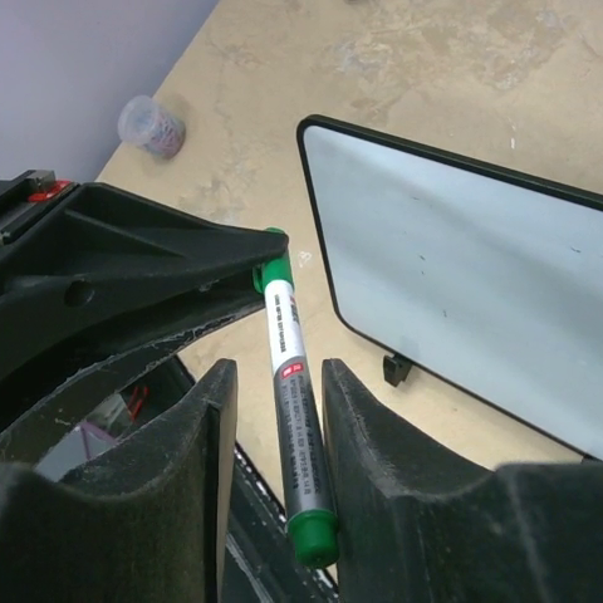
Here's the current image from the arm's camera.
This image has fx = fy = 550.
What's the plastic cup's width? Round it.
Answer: 5 centimeters.
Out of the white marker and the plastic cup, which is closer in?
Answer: The white marker.
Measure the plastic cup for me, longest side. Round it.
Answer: 8 centimeters.
